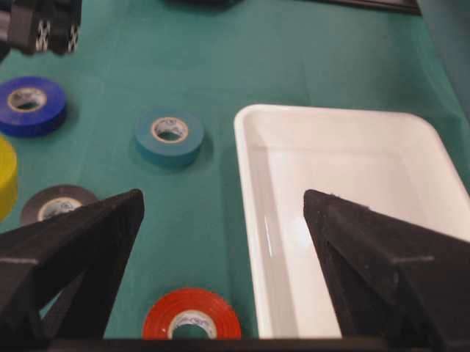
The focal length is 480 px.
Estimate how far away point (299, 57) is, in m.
0.617
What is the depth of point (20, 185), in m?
0.428
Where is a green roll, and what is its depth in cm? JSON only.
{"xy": [169, 133], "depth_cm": 49.2}
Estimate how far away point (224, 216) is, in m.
0.442
